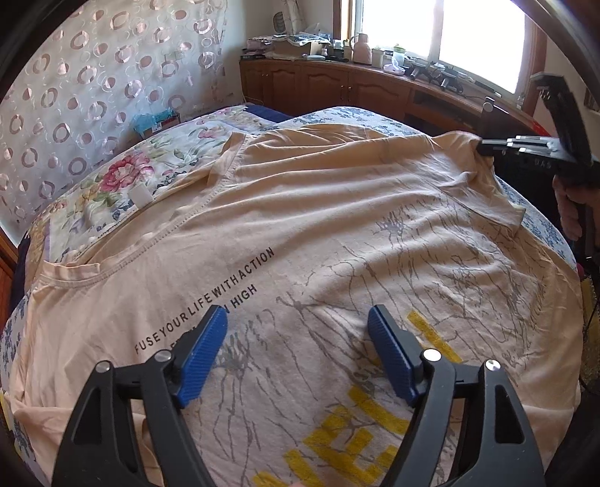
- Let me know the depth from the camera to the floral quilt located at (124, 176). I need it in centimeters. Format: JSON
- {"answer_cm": 69.2}
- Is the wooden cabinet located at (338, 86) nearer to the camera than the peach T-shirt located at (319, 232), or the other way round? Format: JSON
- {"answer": "peach T-shirt"}
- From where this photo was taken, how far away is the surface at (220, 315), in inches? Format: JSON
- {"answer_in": 4.2}
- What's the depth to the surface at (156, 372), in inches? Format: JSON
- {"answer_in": 2.4}
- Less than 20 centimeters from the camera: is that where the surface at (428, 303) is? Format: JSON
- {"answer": true}
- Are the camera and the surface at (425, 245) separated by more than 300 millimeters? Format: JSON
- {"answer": false}
